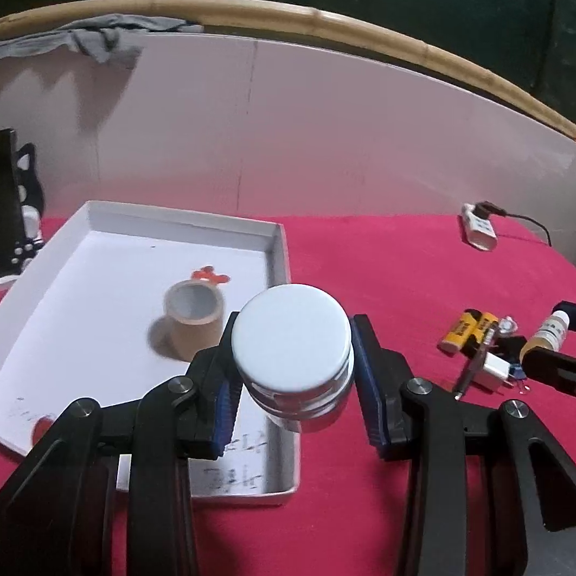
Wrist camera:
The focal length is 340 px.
First claim: the white plug at (493, 369) is not nearer the camera than the white round jar at (292, 351). Second claim: the white round jar at (292, 351) is not nearer the camera than the white plug at (493, 369). Which is accurate, the first claim or the second claim?
Answer:
the first claim
Would a gripper moving from the white plug at (493, 369) to the white round jar at (292, 351) need to go leftward in the frame?
Answer:
yes
